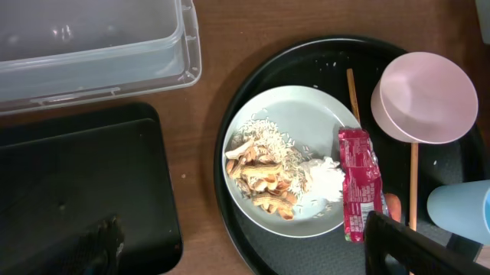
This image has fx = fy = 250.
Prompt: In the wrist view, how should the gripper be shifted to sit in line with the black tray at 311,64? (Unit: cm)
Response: Approximately 9.4 cm to the right and 1.1 cm up.

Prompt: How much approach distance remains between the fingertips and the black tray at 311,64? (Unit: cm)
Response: About 29.0 cm.

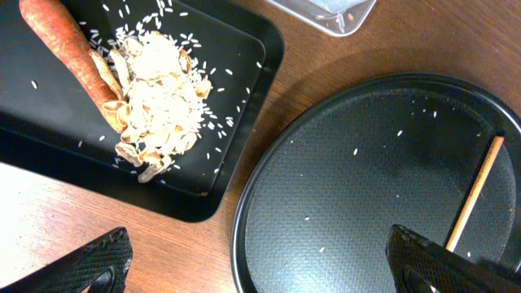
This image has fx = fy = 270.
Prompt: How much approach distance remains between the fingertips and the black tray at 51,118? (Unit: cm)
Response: About 15.7 cm.

